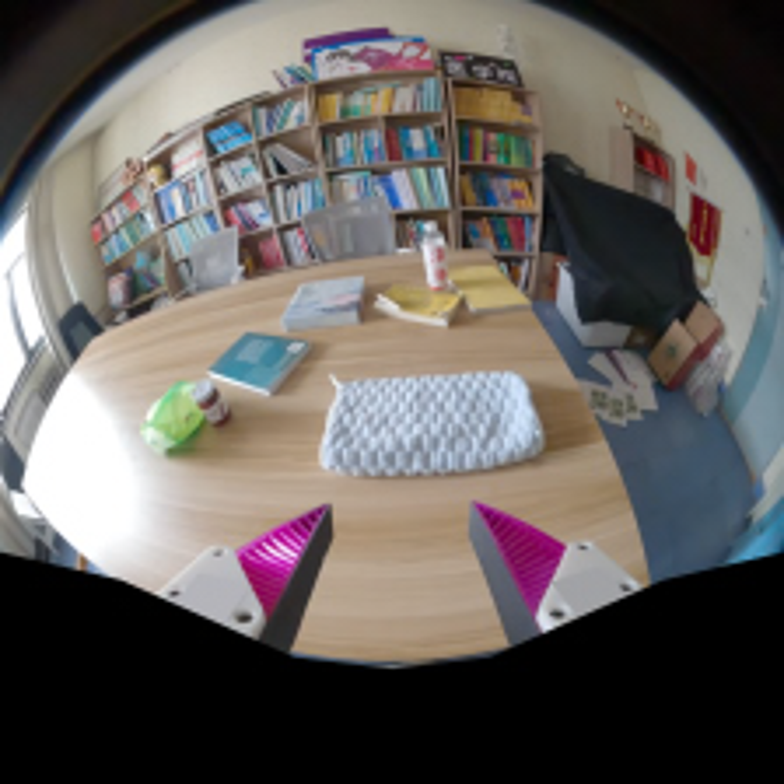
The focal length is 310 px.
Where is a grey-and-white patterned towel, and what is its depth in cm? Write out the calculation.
Position in the image: (432, 425)
Opposite edges: (325, 430), (538, 419)
Size in the image = sqrt((538 - 325)^2 + (430 - 419)^2) = 213 px
Actual size: about 34.5 cm
Distance from the camera = focal length * actual size / size in the image = 310 * 34.5 / 213 = 50.2 cm
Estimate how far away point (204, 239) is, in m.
1.758
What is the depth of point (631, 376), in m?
1.451
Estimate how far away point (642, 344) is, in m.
1.605
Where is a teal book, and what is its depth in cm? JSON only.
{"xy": [257, 362], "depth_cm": 69.2}
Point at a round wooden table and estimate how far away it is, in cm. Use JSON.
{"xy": [211, 491], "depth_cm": 46.7}
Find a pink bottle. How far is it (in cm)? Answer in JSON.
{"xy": [435, 257], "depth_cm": 75.6}
